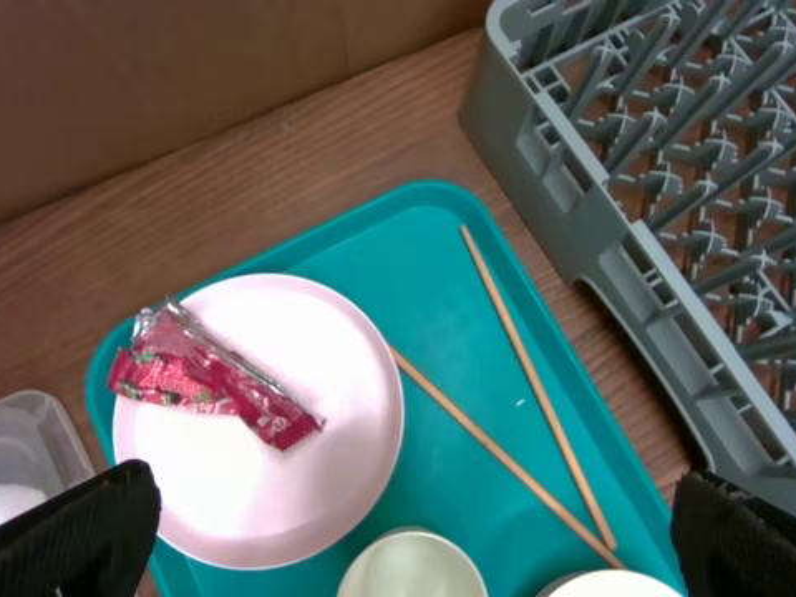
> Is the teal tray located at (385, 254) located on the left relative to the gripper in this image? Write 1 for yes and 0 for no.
1
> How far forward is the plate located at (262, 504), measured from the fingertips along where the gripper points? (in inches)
approx. 7.2 in
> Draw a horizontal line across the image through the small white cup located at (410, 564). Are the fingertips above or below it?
above
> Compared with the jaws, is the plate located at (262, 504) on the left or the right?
left
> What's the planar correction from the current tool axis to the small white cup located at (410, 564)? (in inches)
left by 0.1 in, down by 6.4 in
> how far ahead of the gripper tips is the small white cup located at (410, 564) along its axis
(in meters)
approx. 0.111 m
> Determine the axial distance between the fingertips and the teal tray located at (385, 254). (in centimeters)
approx. 29.4 cm
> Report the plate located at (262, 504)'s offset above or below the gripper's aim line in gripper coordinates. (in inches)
down by 7.8 in
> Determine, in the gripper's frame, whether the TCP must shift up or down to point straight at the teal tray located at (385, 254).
down
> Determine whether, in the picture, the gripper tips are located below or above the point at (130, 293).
below
